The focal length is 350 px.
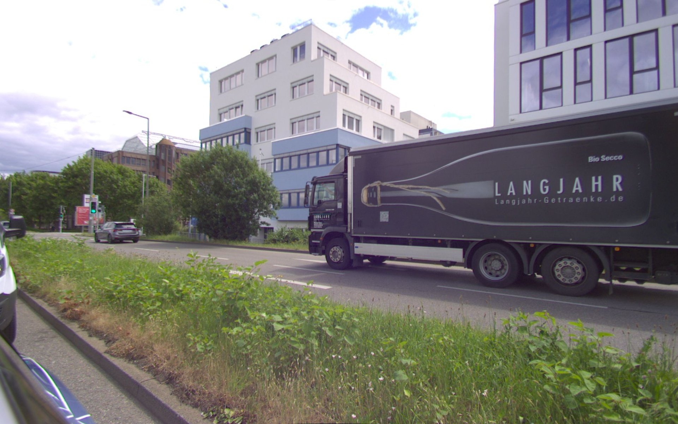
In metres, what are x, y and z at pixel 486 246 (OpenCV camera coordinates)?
(3.50, 0.80, 8.09)

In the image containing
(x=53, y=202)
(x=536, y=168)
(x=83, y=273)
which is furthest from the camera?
(x=53, y=202)

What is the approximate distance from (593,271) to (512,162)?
155 inches

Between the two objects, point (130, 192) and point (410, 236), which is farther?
point (130, 192)

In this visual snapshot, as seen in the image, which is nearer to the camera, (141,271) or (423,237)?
(141,271)

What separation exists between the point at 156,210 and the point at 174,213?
1.74 metres

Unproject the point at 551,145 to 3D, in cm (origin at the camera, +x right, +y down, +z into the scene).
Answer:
(425, -125, 688)

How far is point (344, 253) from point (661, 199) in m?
6.85

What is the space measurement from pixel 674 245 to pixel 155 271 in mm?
9424

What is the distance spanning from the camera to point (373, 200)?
9515 mm

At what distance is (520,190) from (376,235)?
3.62 meters

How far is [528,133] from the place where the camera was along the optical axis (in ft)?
23.4

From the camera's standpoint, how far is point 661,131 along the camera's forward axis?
5.82 metres

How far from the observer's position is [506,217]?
734cm

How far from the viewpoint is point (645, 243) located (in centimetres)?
602

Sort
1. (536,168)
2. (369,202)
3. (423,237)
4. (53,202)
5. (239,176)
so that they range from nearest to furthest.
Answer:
1. (536,168)
2. (423,237)
3. (369,202)
4. (239,176)
5. (53,202)

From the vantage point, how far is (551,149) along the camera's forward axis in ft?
22.5

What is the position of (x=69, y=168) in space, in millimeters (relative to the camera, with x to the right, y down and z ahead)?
(-52747, -8148, 70241)

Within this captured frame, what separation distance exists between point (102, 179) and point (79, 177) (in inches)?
278

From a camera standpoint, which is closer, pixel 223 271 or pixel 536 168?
pixel 536 168

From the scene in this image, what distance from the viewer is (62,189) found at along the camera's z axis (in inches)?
2585

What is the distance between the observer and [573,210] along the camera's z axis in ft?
21.6

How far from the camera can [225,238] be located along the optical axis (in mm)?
21948
